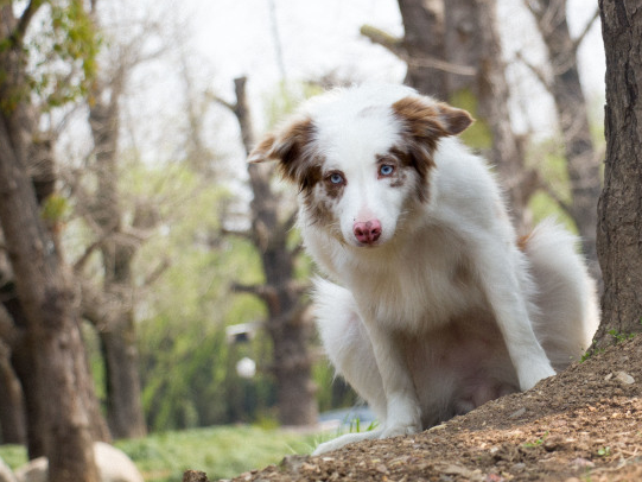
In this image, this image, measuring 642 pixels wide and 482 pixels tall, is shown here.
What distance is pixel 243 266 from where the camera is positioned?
34.1 meters

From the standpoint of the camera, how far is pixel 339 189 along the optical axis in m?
4.42

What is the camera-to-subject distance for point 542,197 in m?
33.8

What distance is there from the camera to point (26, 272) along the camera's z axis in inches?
455

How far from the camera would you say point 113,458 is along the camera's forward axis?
1462cm

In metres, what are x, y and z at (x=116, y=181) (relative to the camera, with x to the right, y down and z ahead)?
(-4.45, -1.32, 21.09)

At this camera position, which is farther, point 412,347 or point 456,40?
point 456,40

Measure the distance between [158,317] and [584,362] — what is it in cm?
2856

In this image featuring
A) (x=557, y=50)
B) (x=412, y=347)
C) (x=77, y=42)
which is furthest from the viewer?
(x=557, y=50)

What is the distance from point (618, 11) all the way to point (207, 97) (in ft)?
65.0

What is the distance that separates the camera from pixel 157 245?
81.9ft

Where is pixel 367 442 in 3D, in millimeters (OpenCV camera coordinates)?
(209, 898, 4172)

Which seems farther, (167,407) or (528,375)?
(167,407)

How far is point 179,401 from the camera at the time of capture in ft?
129

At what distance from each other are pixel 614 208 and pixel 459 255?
85cm

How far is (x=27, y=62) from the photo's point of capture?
11390 mm

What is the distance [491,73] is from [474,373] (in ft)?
27.8

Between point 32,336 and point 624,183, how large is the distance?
9.06m

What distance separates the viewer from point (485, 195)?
4.85 metres

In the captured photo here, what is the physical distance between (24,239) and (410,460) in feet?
29.6

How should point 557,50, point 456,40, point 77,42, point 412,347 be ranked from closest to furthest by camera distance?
point 412,347 < point 77,42 < point 456,40 < point 557,50

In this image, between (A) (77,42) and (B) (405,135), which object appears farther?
(A) (77,42)

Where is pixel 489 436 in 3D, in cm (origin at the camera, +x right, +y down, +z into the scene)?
(61, 71, 335)
